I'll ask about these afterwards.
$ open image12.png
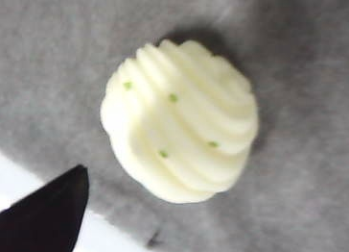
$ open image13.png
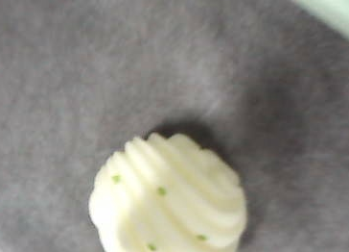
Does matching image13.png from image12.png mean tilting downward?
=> no
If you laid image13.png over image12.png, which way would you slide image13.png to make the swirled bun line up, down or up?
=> up
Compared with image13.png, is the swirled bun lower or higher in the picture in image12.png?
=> higher
